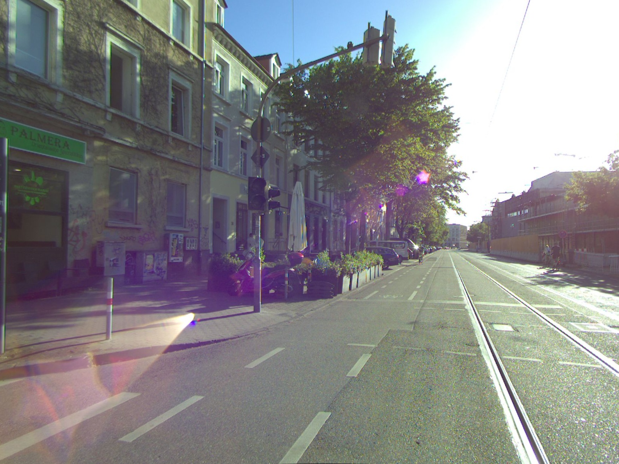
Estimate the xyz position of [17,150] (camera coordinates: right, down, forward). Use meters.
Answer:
(-6.92, -1.85, 9.39)

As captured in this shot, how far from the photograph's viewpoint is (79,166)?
10906mm

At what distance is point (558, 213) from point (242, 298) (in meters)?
56.7

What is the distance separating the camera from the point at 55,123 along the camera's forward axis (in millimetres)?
10210

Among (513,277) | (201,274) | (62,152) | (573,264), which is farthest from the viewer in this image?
(573,264)

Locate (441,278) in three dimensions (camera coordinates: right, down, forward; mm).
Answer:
(5978, 2033, 16998)

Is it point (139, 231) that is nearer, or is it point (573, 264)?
point (139, 231)

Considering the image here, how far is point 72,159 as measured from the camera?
10.6 meters

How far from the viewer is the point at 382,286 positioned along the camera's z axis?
14482 mm

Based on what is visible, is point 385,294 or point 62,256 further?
point 385,294

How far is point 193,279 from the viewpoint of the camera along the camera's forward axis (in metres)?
14.3

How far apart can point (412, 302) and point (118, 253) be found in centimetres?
877

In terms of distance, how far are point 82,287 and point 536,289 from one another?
1425cm

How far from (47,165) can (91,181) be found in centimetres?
135

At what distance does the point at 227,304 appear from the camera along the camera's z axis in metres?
9.69

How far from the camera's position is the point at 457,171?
4132cm

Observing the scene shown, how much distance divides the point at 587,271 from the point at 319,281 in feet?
63.8

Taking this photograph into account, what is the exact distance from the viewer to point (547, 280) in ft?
52.1

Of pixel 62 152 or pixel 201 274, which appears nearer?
pixel 62 152

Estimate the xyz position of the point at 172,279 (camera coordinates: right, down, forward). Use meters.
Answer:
(-4.91, 1.64, 13.89)

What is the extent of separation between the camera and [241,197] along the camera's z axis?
19.6 metres

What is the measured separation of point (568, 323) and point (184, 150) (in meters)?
13.7

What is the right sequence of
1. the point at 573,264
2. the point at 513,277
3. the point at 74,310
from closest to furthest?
the point at 74,310
the point at 513,277
the point at 573,264
